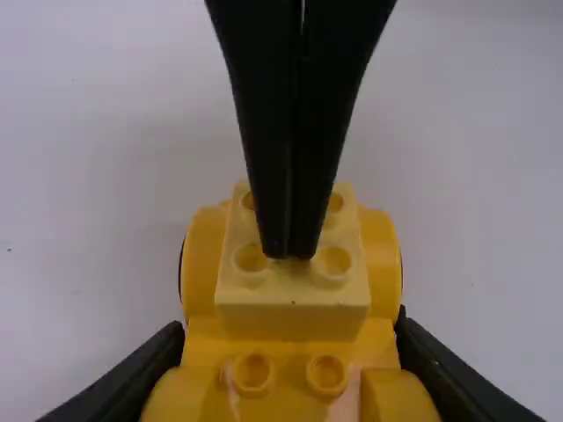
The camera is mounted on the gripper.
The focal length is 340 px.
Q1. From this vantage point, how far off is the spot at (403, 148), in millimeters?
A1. Approximately 162 millimeters.

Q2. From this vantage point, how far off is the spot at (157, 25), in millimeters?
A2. Approximately 237 millimeters.

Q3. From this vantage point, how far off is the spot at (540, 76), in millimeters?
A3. Approximately 208 millimeters.

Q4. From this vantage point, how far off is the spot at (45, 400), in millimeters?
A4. Approximately 92 millimeters.

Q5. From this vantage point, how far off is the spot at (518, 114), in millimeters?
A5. Approximately 182 millimeters.

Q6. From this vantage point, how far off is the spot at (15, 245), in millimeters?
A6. Approximately 122 millimeters.

